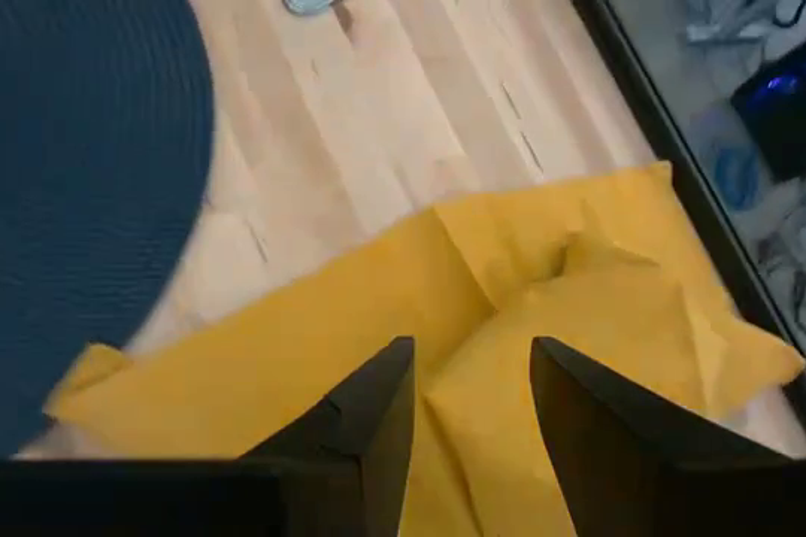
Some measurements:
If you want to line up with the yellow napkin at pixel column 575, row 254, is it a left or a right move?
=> Easy: right.
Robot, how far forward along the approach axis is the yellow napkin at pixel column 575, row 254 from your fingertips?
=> About 17.1 cm, forward only.
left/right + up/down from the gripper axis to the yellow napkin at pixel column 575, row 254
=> Shift 7.6 cm right and 3.3 cm down.
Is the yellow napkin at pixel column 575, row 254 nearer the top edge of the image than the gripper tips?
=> Yes.
